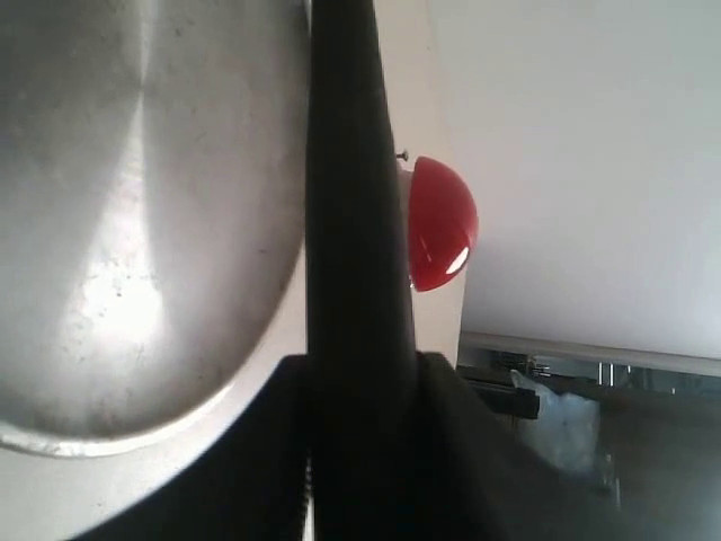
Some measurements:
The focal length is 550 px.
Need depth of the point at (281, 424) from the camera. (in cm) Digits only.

9

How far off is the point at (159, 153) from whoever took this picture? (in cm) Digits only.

18

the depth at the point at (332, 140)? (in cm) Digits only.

11

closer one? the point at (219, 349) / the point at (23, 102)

point at (23, 102)

